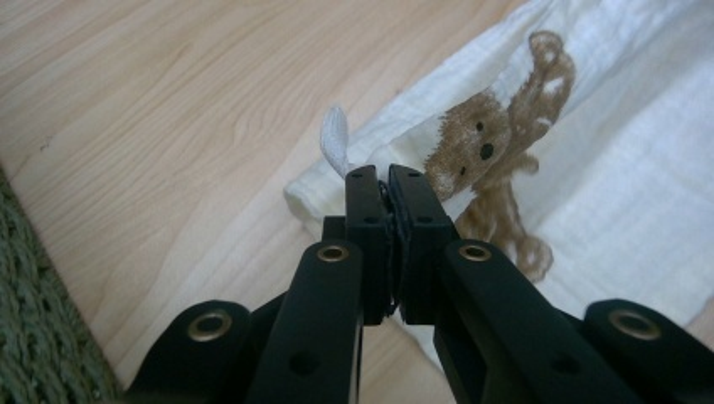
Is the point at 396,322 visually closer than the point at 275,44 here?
Yes

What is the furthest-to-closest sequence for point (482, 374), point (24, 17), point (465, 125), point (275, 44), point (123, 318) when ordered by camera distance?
point (24, 17)
point (275, 44)
point (123, 318)
point (465, 125)
point (482, 374)

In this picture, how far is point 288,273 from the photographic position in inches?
6.83

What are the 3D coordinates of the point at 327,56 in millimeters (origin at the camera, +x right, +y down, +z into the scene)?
(-18, -87, 219)

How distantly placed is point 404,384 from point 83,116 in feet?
0.767

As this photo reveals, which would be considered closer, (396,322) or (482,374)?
(482,374)

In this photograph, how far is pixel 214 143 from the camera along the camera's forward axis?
0.666 feet

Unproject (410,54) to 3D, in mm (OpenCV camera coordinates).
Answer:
(31, -86, 213)

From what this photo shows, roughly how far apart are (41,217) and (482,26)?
0.887 ft

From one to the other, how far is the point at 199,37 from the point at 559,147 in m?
0.223

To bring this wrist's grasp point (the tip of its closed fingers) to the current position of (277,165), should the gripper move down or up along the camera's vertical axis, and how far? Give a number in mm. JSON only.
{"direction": "up", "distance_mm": 21}

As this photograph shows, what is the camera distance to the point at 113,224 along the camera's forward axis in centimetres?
19.0

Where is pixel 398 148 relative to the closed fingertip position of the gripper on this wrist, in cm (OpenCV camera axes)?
(0.6, -2.3, 3.1)

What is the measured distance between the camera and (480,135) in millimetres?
131

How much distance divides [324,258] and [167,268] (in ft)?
0.451

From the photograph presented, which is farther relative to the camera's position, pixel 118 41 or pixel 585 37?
pixel 118 41

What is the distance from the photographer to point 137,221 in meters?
0.190

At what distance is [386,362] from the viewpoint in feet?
0.512

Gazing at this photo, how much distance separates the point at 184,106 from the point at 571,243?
0.219m

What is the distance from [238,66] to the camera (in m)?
0.222

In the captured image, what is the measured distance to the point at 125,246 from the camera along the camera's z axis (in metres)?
0.185

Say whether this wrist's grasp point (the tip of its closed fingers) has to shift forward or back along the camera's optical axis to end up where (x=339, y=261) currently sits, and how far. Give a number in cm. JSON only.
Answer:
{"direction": "back", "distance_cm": 3.9}

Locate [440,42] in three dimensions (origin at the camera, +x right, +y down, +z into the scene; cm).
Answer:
(4.9, -9.4, 21.4)

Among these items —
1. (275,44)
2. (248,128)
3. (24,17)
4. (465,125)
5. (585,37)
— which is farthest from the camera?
(24,17)

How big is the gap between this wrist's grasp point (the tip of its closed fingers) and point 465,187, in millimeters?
46

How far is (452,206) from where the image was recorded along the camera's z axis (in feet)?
0.478

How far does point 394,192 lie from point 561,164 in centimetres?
12.2
